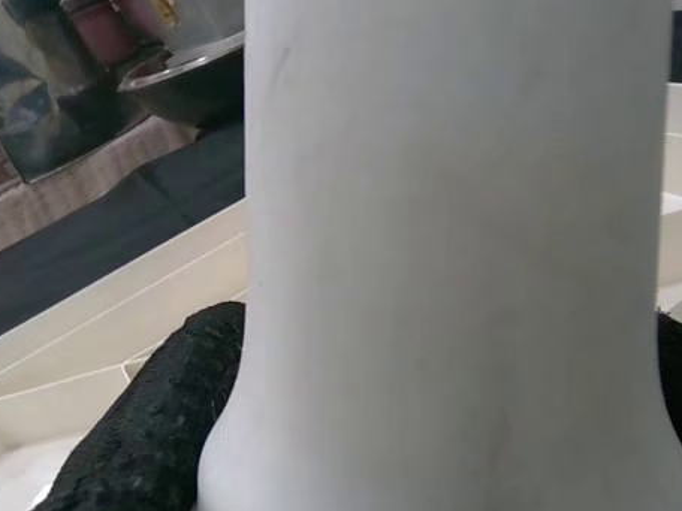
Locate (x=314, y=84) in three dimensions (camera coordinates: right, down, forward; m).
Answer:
(-0.003, -0.017, 0.062)

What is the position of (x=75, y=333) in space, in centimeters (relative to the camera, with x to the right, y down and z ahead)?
(-14.9, 4.4, 34.8)

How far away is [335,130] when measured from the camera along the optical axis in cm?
6.1

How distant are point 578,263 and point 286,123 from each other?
3.3 cm

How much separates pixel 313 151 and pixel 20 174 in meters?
0.999

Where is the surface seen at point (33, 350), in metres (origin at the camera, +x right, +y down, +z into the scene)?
(-0.175, 0.055, 0.354)

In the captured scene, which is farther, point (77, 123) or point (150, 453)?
point (77, 123)

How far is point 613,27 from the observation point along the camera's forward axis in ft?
0.195

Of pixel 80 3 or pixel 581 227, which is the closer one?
pixel 581 227

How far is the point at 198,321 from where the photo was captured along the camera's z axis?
0.081 meters

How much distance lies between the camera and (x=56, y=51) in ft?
3.070

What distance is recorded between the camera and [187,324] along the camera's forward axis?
81 mm

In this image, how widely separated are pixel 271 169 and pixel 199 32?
72.3cm

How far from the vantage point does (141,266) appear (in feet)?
1.211

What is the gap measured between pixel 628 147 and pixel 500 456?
3.4 cm

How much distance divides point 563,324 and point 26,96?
1006 millimetres

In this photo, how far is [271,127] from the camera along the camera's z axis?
0.215ft

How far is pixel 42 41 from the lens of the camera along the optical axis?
0.924 meters

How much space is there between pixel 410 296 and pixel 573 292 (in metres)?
0.016

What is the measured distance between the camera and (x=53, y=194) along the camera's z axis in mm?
963

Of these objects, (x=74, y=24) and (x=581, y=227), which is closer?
(x=581, y=227)
